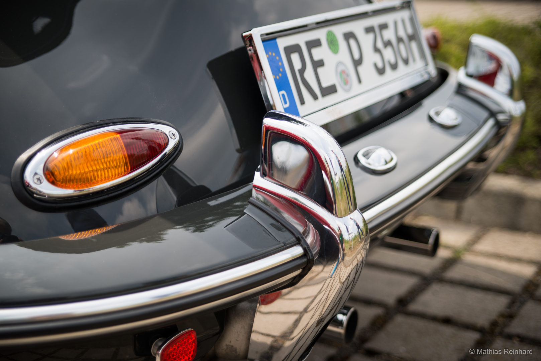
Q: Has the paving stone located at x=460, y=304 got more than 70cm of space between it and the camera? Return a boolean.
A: true
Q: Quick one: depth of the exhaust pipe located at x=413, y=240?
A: 95.3cm
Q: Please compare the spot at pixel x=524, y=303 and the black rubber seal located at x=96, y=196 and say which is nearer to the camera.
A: the black rubber seal located at x=96, y=196
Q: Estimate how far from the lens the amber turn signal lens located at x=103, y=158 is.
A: 60.8cm
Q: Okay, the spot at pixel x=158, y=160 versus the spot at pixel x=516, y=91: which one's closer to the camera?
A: the spot at pixel x=158, y=160
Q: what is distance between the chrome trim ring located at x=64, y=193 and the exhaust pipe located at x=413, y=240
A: 55.4cm
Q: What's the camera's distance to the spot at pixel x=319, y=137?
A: 60.1cm
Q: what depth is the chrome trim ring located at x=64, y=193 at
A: 59.8cm
